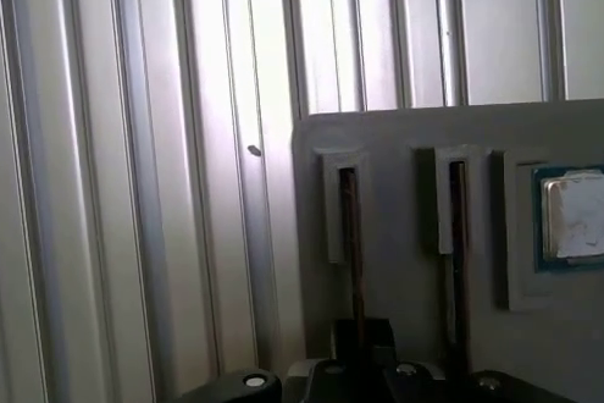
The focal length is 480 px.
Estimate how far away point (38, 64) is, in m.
0.172
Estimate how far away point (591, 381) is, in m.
0.183
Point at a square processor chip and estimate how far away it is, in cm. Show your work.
Location: (582, 219)
Edge pixels: (581, 168), (585, 266)
Apparent span = √((585 - 581)² + (266 - 168)²) = 98 px
True span ≈ 3.5 cm
Distance from the camera = focal length × true span / apparent span = 480 × 3.5 / 98 = 17.1 cm
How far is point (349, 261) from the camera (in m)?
0.170
